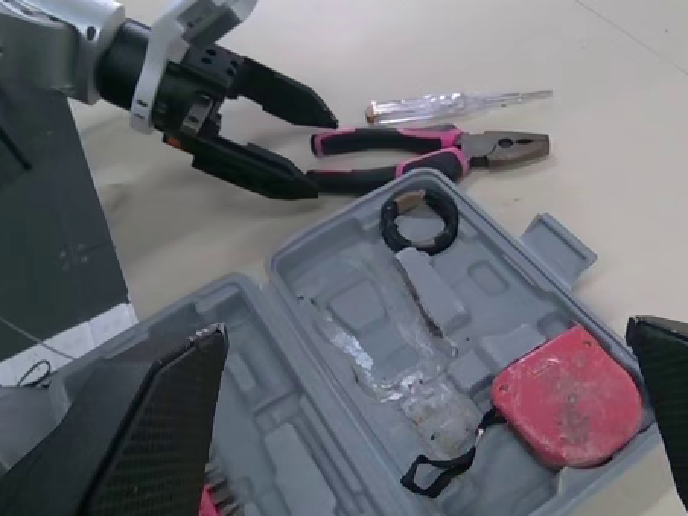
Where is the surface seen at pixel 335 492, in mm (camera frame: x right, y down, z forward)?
(-4, 100, 251)

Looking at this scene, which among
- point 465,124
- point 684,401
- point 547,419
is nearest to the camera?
point 684,401

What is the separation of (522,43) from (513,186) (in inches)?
5.57

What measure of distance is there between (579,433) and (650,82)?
0.837ft

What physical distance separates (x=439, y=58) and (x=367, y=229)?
170 millimetres

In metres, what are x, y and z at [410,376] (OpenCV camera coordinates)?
(0.031, 0.057, 0.282)

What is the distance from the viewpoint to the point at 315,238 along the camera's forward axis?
13.46 inches

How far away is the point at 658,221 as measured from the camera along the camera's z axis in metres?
0.316

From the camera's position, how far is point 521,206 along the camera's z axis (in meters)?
0.342

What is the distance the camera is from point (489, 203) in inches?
13.75

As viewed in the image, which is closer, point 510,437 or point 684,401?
point 684,401

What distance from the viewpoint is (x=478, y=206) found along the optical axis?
12.91 inches

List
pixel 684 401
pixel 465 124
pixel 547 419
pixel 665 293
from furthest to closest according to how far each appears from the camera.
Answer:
1. pixel 465 124
2. pixel 665 293
3. pixel 547 419
4. pixel 684 401

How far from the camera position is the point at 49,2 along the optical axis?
0.328 m

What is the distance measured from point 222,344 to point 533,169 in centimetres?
29.7

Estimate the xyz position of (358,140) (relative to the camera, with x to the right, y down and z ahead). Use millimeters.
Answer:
(9, -76, 392)

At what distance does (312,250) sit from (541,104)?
183 mm

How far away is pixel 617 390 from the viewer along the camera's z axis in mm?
253

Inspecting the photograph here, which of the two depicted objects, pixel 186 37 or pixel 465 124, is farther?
pixel 465 124

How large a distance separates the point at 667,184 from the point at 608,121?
6.2 cm

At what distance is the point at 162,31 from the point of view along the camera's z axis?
1.063ft

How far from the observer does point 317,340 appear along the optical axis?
0.298 metres
